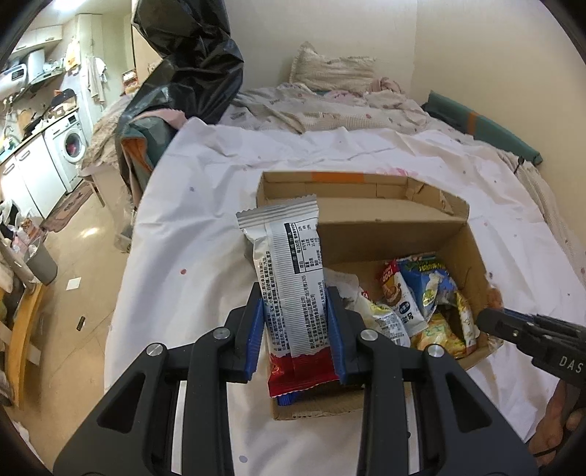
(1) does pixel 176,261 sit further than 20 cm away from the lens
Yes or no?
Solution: Yes.
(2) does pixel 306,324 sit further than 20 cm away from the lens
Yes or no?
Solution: No.
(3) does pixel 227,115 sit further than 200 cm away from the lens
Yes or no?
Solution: No.
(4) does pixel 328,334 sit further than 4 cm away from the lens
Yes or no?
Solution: Yes.
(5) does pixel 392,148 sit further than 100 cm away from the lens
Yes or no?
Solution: No.
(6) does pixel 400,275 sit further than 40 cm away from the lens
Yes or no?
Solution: No.
